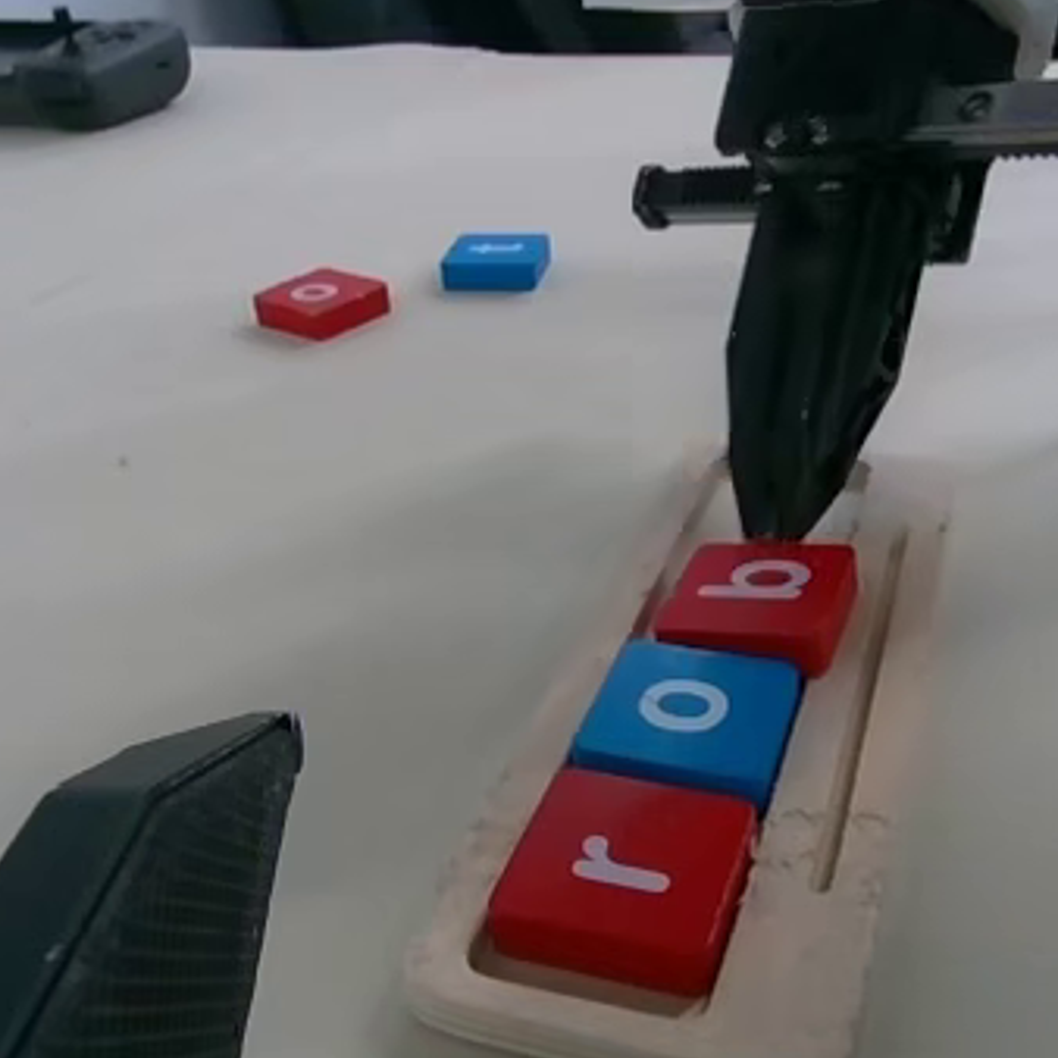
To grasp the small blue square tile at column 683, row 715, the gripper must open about 2.9 cm.
